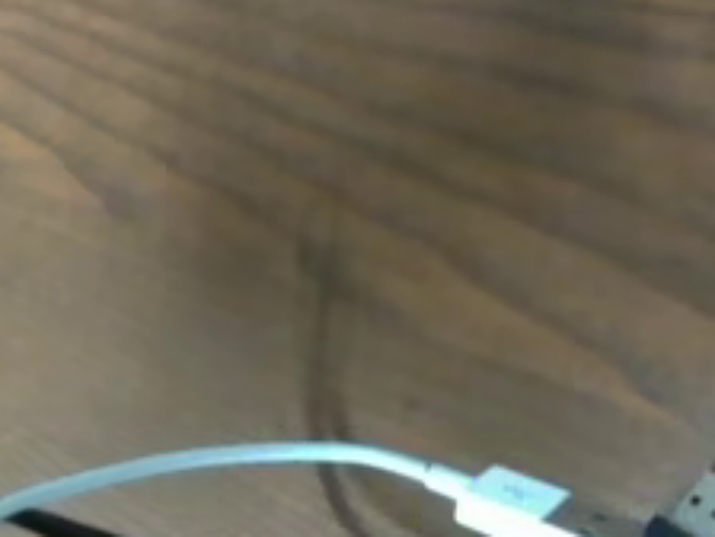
- What's the depth of the point at (183, 273) in this frame?
A: 60.3 centimetres
B: 29.9 centimetres
- B
- Is distance camera to the point at (228, 365) smaller than 66 centimetres?
A: Yes
B: No
- A
- Tell me the distance from the camera to the point at (569, 14).
A: 24.7 centimetres
B: 12.9 centimetres
- A
